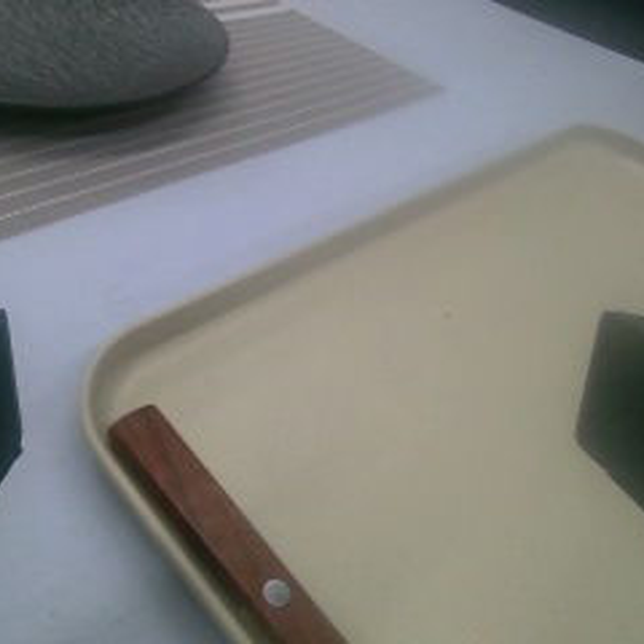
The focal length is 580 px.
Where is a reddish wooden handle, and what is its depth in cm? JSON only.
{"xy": [178, 484], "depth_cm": 15.0}
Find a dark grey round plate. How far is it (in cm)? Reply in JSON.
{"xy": [57, 55], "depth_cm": 32.7}
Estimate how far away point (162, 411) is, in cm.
17.7
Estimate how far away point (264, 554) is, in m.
0.141
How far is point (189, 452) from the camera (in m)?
0.157
